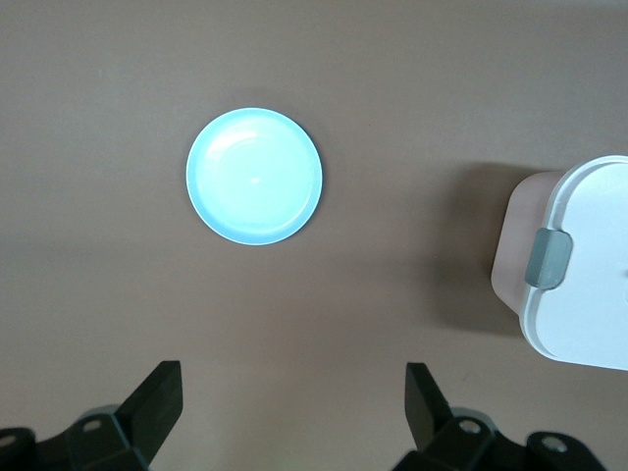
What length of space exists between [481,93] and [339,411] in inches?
20.74

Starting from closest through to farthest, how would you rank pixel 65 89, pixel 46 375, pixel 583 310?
1. pixel 583 310
2. pixel 65 89
3. pixel 46 375

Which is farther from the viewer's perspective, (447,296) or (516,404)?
(516,404)

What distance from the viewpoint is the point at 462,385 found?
61.3 cm

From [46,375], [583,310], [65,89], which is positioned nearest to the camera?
[583,310]

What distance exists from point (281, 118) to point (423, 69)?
0.667ft

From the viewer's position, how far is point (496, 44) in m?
0.51

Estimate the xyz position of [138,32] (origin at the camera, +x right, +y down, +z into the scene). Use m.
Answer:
(-0.233, -0.270, 0.492)

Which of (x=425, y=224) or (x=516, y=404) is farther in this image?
(x=516, y=404)

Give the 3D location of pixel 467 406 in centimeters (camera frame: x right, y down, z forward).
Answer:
(24.8, 27.5, 62.2)

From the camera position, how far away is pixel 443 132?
529mm

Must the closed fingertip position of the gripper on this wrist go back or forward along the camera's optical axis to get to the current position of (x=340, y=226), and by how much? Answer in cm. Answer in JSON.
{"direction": "forward", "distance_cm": 38.9}

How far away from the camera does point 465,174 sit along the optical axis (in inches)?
21.32

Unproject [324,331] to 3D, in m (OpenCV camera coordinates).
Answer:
(0.011, 0.141, 0.588)

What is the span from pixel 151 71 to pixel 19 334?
0.44m

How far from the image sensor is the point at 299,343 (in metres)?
0.59

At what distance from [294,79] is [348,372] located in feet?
1.45

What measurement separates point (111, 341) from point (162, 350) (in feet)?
0.26

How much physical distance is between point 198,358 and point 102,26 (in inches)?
19.06

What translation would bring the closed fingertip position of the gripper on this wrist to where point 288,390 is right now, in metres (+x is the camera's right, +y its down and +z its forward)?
(-0.035, 0.179, 0.444)

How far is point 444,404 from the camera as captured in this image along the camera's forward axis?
4.64 inches

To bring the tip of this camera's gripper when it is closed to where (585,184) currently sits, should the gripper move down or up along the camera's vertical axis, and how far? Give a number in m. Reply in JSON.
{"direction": "up", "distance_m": 0.119}

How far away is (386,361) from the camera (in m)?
0.60

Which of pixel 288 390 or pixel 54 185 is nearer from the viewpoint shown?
pixel 54 185

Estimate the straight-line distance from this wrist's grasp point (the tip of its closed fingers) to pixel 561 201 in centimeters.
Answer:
37.3

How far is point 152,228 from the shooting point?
547mm

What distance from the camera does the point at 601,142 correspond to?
536 millimetres
